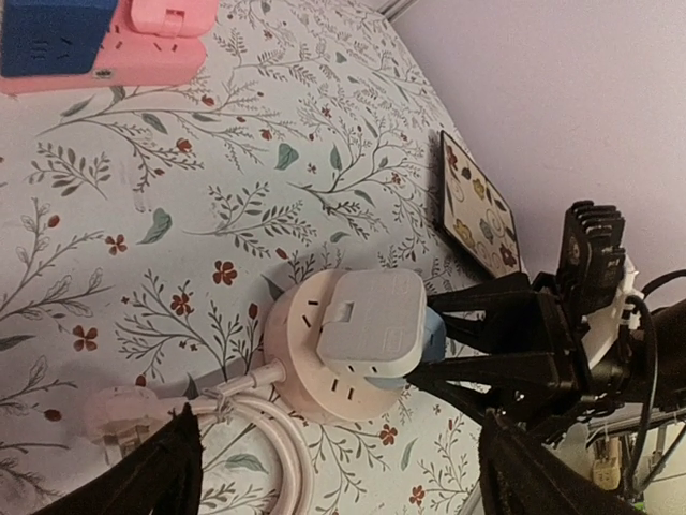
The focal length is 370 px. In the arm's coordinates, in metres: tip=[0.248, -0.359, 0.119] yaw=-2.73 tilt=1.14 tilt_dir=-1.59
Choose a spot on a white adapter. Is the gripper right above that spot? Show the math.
White adapter: at (372, 326)
Going straight down, the gripper lands at: (197, 432)
Gap right in the picture: about 0.062 m
Gap up in the picture: about 0.059 m
Picture right, in the arm's axes = (cos(yaw), sin(yaw)) = (cos(-2.73), sin(-2.73)) = (-0.916, -0.400)
Picture up, in the arm's axes = (-sin(yaw), cos(yaw)) = (0.400, -0.916)
Move = gap right * picture right + gap up * picture up = 0.062 * (-0.916, -0.400) + 0.059 * (0.400, -0.916) = (-0.033, -0.079) m
Goal = tip + move = (0.248, -0.359) + (-0.033, -0.079) = (0.215, -0.438) m
Length of the move = sqrt((-0.033)^2 + (-0.079)^2) = 0.086 m
Lined up (within 0.02 m)? 0.086 >= 0.02, so no
